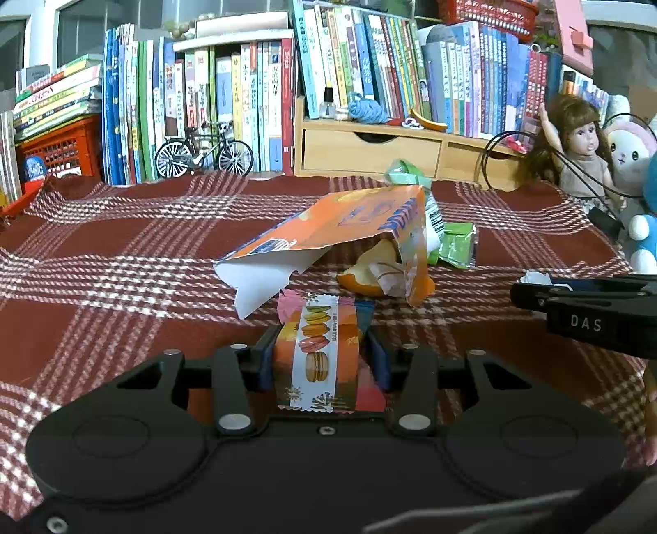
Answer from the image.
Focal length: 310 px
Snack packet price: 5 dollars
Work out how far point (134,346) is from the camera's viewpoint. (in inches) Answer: about 6.7 inches
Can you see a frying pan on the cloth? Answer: No, there isn't one.
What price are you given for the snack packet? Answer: 5 dollars
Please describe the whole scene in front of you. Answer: A black gripper is positioned around a small snack packet on a brown-and-white plaid cloth, with torn and crumpled wrappers just beyond it. Rows of books, a small model bicycle, a doll and some plush toys are at the back. Part of another black device is visible on the right.
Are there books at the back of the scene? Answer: Yes, rows of books stand along the back.
